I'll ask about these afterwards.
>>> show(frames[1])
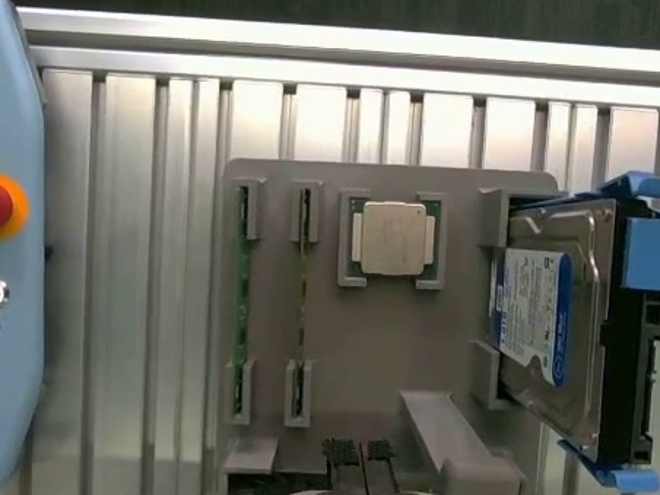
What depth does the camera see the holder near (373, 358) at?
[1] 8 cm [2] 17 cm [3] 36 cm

3

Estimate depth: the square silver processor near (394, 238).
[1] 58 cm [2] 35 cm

2

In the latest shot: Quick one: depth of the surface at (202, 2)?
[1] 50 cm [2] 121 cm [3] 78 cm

2

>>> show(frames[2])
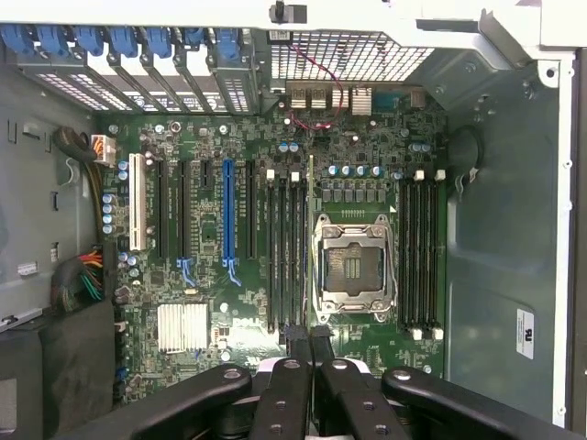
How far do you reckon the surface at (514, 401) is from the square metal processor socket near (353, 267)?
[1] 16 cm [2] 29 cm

1

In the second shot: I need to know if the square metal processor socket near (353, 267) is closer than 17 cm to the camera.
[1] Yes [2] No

2

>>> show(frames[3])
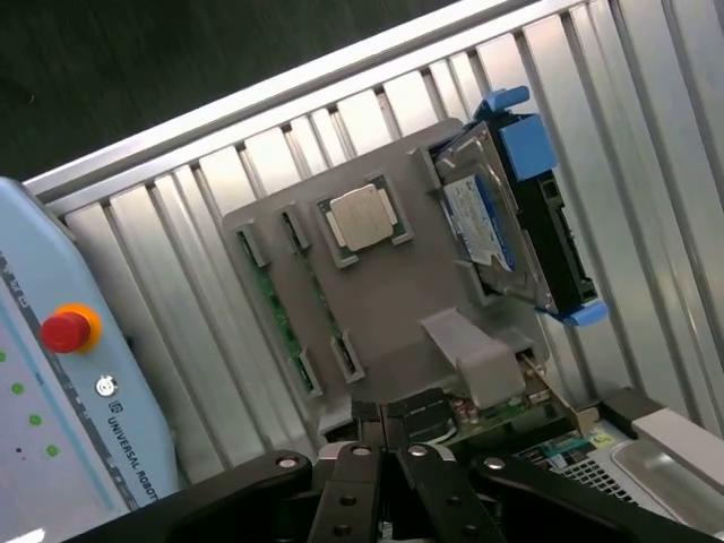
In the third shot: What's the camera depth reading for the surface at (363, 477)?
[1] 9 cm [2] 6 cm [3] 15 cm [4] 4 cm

1

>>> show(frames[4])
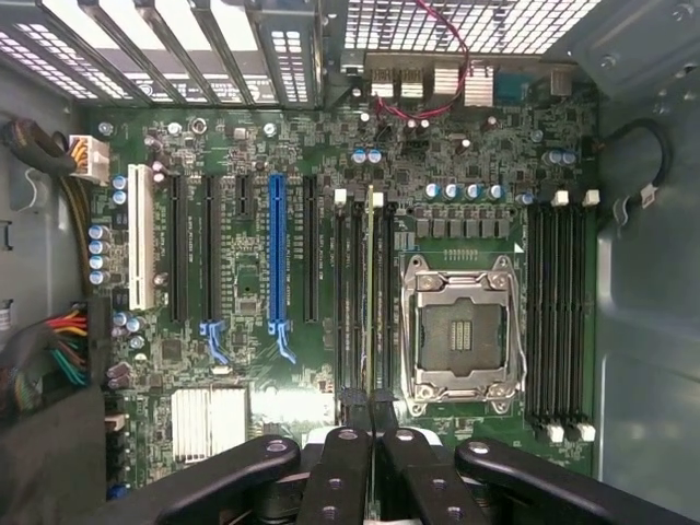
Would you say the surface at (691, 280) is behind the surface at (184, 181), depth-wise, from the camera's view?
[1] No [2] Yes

1

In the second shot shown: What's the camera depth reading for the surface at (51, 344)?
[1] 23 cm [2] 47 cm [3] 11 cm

1

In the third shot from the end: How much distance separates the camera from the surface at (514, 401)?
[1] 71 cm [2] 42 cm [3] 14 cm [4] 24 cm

4

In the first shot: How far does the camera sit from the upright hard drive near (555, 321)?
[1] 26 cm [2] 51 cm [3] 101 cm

1

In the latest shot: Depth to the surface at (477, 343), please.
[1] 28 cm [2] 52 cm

1

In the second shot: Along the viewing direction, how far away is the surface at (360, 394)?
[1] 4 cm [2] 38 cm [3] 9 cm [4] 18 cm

3

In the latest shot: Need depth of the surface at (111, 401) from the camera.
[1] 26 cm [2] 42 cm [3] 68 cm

1

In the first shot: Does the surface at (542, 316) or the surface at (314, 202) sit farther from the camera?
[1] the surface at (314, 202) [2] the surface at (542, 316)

1

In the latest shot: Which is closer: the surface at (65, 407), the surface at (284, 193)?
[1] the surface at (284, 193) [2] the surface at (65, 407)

2

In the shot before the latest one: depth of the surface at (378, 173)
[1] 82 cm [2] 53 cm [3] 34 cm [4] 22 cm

3

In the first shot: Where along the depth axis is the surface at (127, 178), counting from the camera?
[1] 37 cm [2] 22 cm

1

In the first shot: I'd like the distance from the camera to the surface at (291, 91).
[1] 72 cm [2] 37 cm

2

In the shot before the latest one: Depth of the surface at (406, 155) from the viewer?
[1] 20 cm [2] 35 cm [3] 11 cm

2

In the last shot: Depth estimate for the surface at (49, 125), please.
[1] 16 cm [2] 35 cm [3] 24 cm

3

